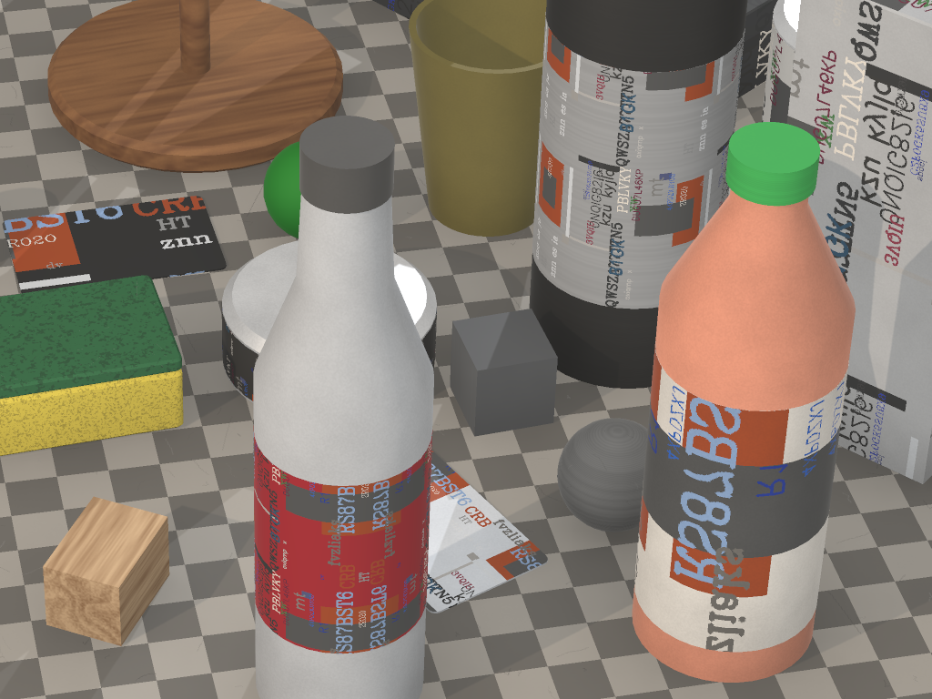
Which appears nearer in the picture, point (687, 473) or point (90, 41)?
point (687, 473)

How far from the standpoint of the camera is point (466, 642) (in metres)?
1.192

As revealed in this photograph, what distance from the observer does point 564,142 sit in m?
1.257

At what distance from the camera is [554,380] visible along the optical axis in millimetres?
1281

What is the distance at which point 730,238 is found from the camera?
42.81 inches

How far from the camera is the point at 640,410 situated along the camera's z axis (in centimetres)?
130.2

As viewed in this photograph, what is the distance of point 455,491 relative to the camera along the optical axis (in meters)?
1.258

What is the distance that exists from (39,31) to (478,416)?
1.145 feet

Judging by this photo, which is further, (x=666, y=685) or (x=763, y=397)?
(x=666, y=685)

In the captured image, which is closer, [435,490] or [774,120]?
[435,490]

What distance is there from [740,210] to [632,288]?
0.661 feet

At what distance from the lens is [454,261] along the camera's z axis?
4.518ft

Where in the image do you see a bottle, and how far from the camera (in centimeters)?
(342, 442), 106.9 centimeters

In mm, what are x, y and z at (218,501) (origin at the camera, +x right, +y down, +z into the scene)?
(-94, 58, 1250)

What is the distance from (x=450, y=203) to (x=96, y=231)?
0.491 feet

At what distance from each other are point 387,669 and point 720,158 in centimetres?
25.6

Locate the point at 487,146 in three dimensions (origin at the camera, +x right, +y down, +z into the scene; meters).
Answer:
(0.009, -0.084, 1.357)

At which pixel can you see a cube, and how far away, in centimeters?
(503, 371), 127.0 centimeters

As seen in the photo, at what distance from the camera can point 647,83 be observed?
1224 millimetres
